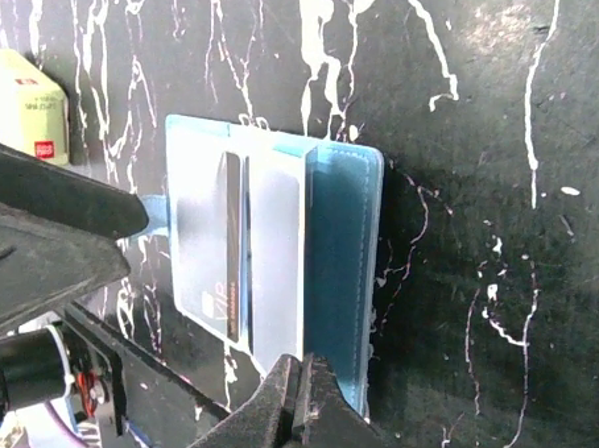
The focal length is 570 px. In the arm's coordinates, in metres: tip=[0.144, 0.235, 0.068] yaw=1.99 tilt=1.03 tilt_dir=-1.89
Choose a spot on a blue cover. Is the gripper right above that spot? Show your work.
Blue cover: pixel (347, 165)
Spot straight below the gripper: (437, 326)
Error right in the picture ~ -0.026 m
Error up in the picture ~ 0.050 m
Picture right, in the arm's axes = (cos(yaw), sin(yaw)) = (cos(1.99), sin(1.99)) = (-0.407, 0.913)
Picture up, in the arm's axes = (-sin(yaw), cos(yaw)) = (-0.913, -0.407)
Move = error right * picture right + error up * picture up = -0.026 * (-0.407, 0.913) + 0.050 * (-0.913, -0.407) = (-0.035, -0.044) m
New position = tip + move = (0.144, 0.235) + (-0.035, -0.044) = (0.109, 0.191) m
Distance to move = sqrt((-0.035)**2 + (-0.044)**2) = 0.056 m
Lined up (within 0.02 m)? 0.056 >= 0.02, so no
